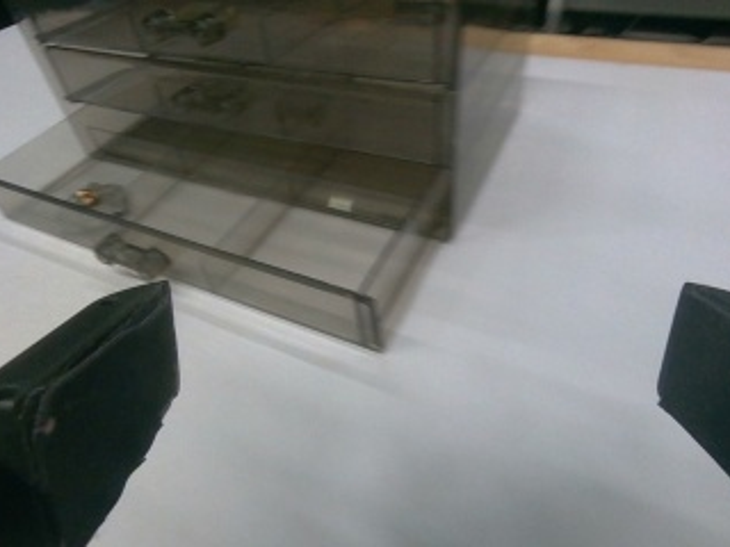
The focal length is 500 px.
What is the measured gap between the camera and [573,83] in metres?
0.322

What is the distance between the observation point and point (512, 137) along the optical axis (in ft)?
0.918

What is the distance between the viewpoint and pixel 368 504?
144 millimetres

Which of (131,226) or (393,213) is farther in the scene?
(393,213)

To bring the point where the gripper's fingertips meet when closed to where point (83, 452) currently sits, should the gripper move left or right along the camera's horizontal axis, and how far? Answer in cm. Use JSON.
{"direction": "left", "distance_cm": 4.4}

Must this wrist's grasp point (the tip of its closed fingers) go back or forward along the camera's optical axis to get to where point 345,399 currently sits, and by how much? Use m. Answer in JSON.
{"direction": "forward", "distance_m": 0.057}

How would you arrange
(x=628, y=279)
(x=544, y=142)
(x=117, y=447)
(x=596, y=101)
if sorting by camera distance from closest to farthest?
(x=117, y=447), (x=628, y=279), (x=544, y=142), (x=596, y=101)

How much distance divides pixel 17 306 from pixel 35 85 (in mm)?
282

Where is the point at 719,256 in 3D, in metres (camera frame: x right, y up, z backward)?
(0.145, 0.007, -0.201)

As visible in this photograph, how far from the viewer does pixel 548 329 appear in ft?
0.600

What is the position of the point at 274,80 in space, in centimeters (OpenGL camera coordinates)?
(-3.7, 8.0, -20.4)

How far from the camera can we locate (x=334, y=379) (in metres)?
0.176

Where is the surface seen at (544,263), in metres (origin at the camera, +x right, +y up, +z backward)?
(0.075, 0.004, -0.207)

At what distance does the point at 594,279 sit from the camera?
0.651ft

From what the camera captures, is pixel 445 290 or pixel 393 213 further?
pixel 393 213

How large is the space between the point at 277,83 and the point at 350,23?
4.5cm

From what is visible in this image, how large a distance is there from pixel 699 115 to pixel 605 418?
21.6 centimetres

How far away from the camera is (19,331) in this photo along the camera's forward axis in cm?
20.6

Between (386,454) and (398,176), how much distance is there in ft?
0.369

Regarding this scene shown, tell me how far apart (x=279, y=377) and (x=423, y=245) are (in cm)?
8.0

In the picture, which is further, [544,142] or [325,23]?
[544,142]

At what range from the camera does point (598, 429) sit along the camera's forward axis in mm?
154

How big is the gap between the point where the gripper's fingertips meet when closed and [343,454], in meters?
0.069

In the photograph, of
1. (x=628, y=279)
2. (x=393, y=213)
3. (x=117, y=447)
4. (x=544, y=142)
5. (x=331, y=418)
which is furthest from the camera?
(x=544, y=142)

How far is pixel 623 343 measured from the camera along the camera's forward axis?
176mm

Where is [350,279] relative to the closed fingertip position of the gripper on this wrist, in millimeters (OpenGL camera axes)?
(-15, 4, -98)
